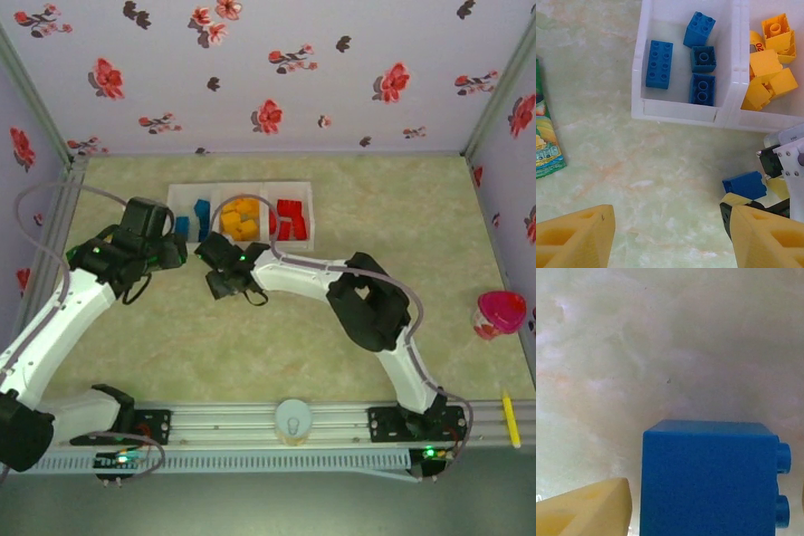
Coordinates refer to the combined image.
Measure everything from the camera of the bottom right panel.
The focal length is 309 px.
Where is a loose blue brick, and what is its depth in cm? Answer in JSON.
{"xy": [708, 483], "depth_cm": 8.6}
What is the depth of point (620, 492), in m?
0.08
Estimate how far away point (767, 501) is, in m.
0.09
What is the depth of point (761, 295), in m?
0.12
